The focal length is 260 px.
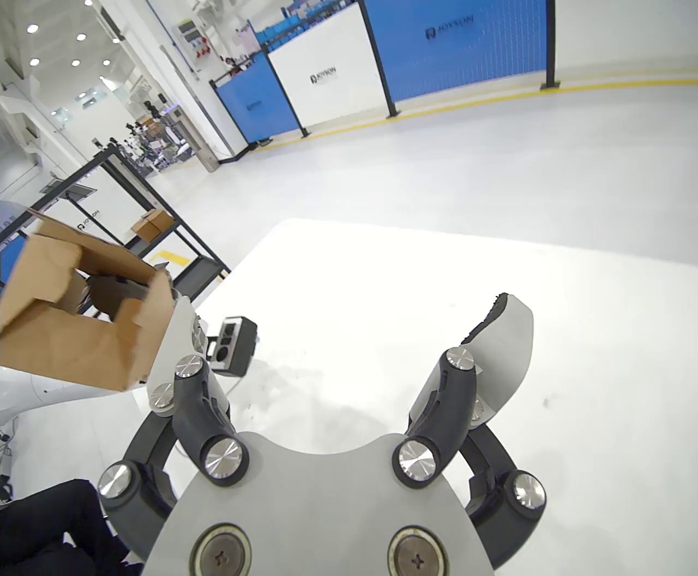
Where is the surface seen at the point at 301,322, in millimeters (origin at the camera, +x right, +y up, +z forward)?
(-60, -72, 501)

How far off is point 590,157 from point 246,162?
13.713ft

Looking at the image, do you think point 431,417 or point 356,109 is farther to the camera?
point 356,109

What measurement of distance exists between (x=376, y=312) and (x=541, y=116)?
7.791 feet

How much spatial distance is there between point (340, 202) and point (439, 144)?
3.179ft

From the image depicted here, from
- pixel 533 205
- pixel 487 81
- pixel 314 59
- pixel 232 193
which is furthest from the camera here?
pixel 232 193

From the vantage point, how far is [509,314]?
0.264ft

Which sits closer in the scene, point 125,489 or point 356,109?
point 125,489

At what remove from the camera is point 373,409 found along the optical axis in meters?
0.342

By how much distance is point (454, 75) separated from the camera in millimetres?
2354

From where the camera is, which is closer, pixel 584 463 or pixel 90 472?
pixel 584 463

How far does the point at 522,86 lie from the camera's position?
7.032ft

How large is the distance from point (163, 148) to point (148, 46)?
1658 mm

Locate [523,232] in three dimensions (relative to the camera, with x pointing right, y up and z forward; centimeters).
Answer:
(94.0, 25.5, 123.6)

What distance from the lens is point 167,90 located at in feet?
12.277

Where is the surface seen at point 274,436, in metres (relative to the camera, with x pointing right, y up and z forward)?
(-0.083, -0.216, 0.375)

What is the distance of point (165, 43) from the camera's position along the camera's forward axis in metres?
3.241

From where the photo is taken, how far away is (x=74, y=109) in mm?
3900

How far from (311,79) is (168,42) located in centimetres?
207.3

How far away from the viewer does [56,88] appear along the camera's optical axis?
12.137 ft

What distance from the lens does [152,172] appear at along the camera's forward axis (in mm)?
4708

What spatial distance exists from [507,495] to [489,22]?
10.358 ft

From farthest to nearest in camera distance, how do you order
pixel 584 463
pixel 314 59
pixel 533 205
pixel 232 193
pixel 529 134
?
1. pixel 232 193
2. pixel 314 59
3. pixel 529 134
4. pixel 533 205
5. pixel 584 463
